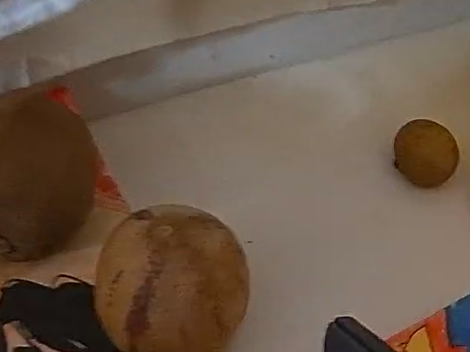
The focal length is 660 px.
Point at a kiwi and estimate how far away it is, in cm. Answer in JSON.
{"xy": [17, 174], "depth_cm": 21.1}
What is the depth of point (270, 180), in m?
0.262
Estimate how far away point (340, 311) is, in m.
0.217
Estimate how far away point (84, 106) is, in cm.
28.3
